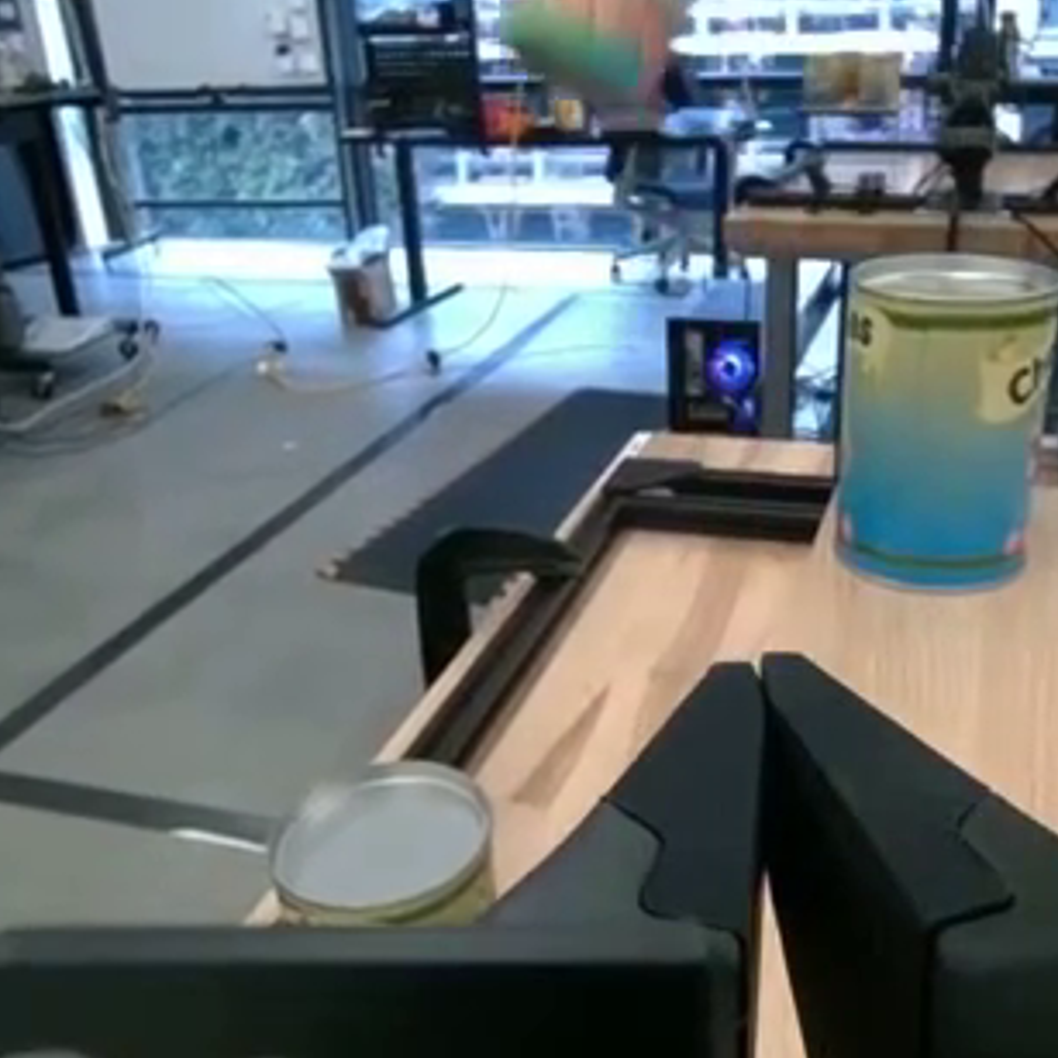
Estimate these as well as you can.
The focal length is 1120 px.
1. Give me the longest visible dimension of the wide can @ (949, 415).
A) 38 cm B) 11 cm C) 20 cm D) 6 cm
B
2. What's the wide can @ (949, 415)'s width?
A) 10 cm B) 6 cm
B
3. What is the distance between the camera and the wide can @ (949, 415)?
A) 76 cm B) 34 cm C) 51 cm
B
